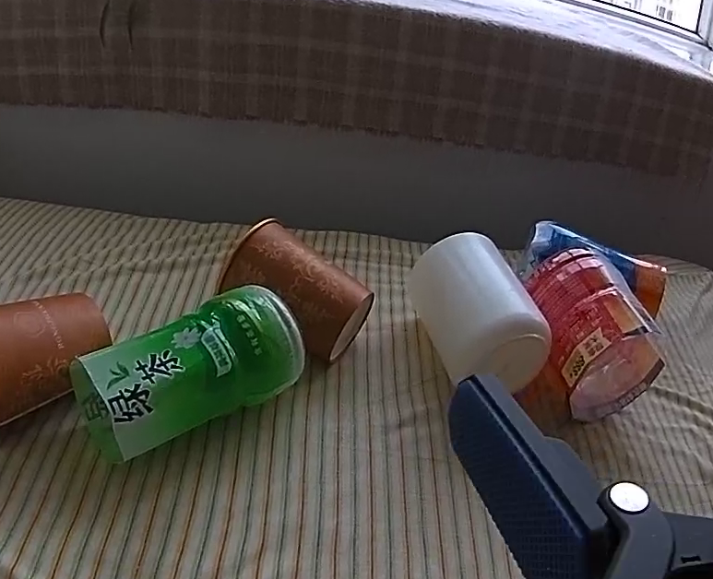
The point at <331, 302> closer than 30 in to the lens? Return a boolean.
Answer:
True
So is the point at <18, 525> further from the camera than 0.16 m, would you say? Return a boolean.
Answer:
True
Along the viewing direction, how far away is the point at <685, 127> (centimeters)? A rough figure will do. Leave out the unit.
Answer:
60
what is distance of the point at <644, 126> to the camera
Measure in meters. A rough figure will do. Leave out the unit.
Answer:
0.59
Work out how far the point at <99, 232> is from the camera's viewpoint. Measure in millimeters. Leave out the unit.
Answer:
437
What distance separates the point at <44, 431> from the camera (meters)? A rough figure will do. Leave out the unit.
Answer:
0.27
